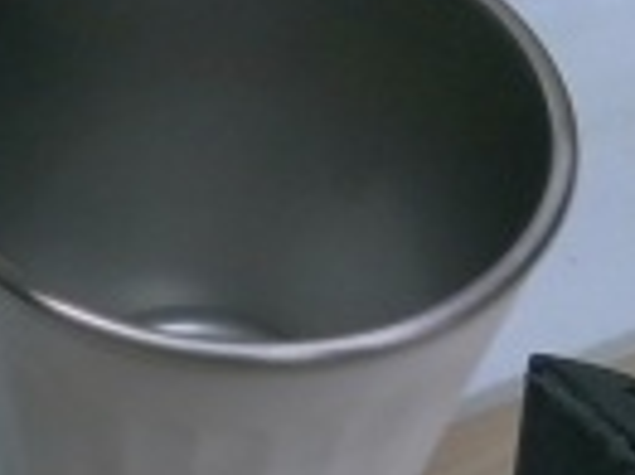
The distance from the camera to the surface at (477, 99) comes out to 165 mm.
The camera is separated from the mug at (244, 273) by 205 mm.
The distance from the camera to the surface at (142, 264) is 201 mm.
